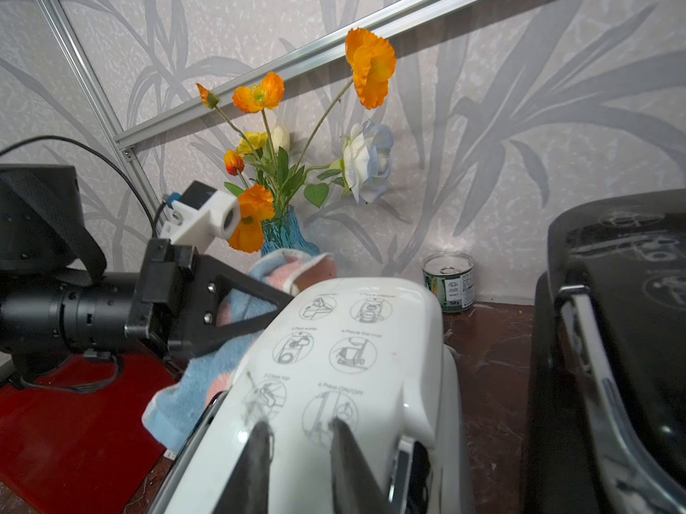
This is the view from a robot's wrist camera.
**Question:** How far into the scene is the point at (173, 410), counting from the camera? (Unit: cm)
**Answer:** 18.8 centimetres

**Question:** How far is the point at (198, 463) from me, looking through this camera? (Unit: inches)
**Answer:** 4.2 inches

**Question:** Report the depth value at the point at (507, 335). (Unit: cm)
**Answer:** 45.3 centimetres

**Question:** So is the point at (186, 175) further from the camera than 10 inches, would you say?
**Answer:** yes

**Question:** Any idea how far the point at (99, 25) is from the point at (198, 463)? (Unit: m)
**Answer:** 0.830 metres

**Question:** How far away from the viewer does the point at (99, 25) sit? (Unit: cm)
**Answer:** 56.8 centimetres

